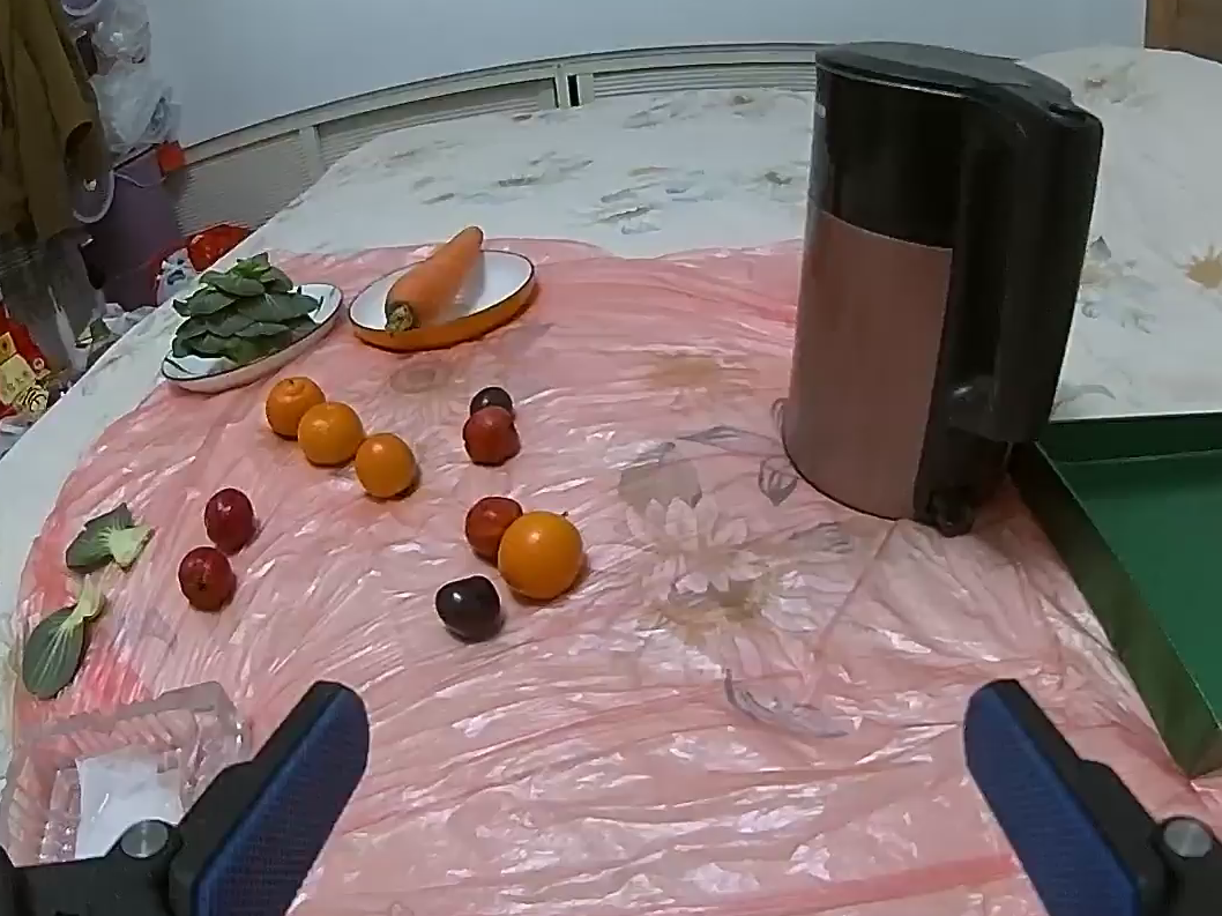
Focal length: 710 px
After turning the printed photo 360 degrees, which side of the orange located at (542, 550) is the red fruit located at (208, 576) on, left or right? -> Left.
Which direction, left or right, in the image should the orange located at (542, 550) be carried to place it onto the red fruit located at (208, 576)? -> Left.
